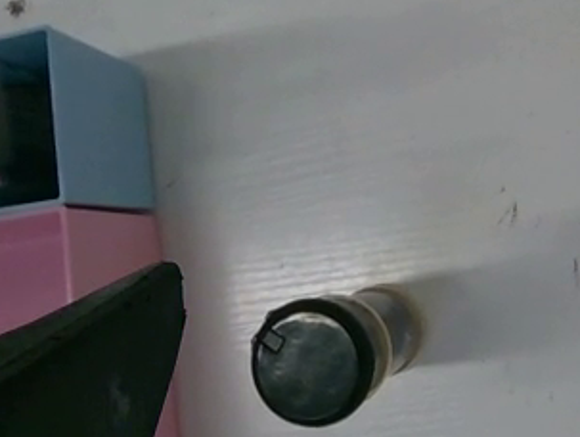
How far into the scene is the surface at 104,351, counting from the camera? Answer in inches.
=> 5 in.
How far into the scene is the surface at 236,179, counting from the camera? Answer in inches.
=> 15 in.
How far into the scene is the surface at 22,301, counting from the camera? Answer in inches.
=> 16 in.
